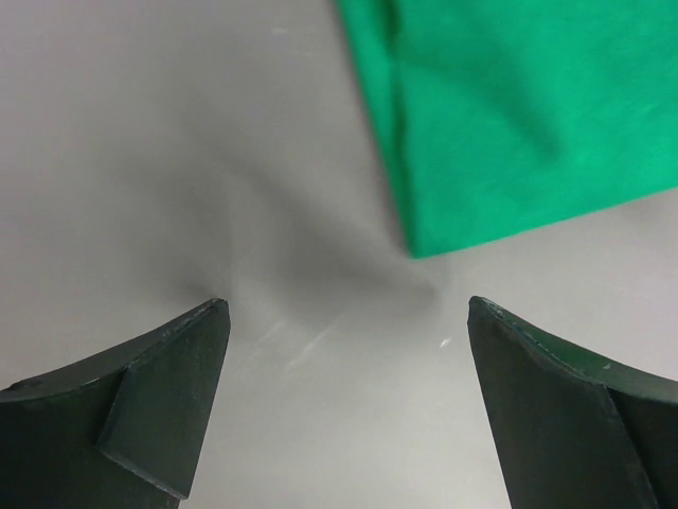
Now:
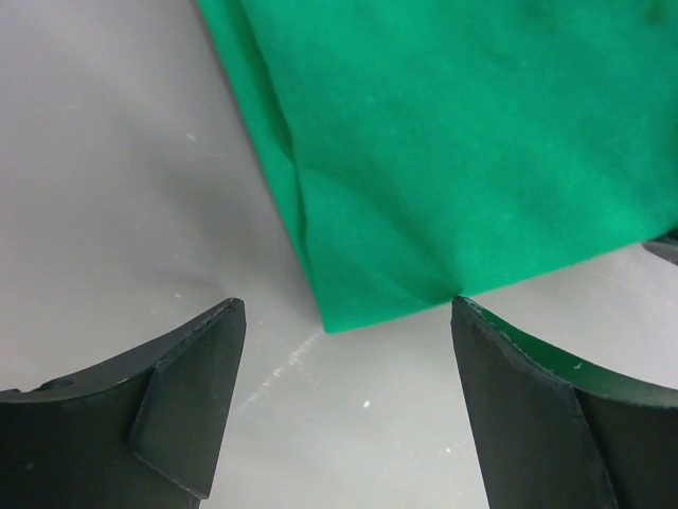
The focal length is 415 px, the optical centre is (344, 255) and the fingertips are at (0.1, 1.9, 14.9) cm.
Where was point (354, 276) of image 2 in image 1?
[459, 186]
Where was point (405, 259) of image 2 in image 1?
[518, 165]
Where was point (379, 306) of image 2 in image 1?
[481, 223]
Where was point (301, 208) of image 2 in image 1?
[399, 112]
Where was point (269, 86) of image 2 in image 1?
out of view
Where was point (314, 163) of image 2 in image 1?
[421, 57]
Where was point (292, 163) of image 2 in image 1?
[393, 59]
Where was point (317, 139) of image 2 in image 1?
[433, 22]
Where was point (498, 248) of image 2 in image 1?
[625, 150]
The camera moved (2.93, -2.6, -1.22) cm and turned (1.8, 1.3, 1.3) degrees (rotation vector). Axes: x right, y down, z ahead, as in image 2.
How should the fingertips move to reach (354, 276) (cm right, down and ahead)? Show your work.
In image 1: (459, 186)
Lens distortion: small
Without the rotation = (459, 186) rotated by (-1.8, -1.3, -1.3) degrees = (447, 197)
Parallax in x = 447 − 354 = 93 px
Pixels from centre = 447 − 344 = 103 px
Depth = (focal length × move right − pixels from centre × move ahead) / parallax = (415 × 2.93 − 103 × (-1.22)) / 93 = (1215.95 − (-125.66)) / 93 = 1341.61 / 93 = 14.4 cm
Right of the camera = (x − centre x) × depth / focal length = (354 − 344) × 14.4 / 415 = 0.3 cm
Down from the camera = (y − centre y) × depth / focal length = (276 − 255) × 14.4 / 415 = 0.7 cm
From the fingertips = (right, down, depth) − fingertips = (0.3, 0.7, 14.4) − (0.1, 1.9, 14.9) = (0.2, -1.2, -0.5) cm
If I closed now, would that point be between the fingertips? maybe
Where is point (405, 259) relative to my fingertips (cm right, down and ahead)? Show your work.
In image 1: (518, 165)
Lens distortion: small
Without the rotation = (518, 165) rotated by (-1.8, -1.3, -1.3) degrees = (504, 176)
Parallax in x = 504 − 405 = 99 px
Pixels from centre = 504 − 344 = 160 px
Depth = (focal length × move right − pixels from centre × move ahead) / parallax = (415 × 2.93 − 160 × (-1.22)) / 99 = (1215.95 − (-195.2)) / 99 = 1411.15 / 99 = 14.3 cm
Right of the camera = (x − centre x) × depth / focal length = (405 − 344) × 14.3 / 415 = 2.1 cm
Down from the camera = (y − centre y) × depth / focal length = (259 − 255) × 14.3 / 415 = 0.1 cm
From the fingertips = (right, down, depth) − fingertips = (2.1, 0.1, 14.3) − (0.1, 1.9, 14.9) = (2.0, -1.8, -0.6) cm
If I closed now, would that point be between the fingertips? maybe
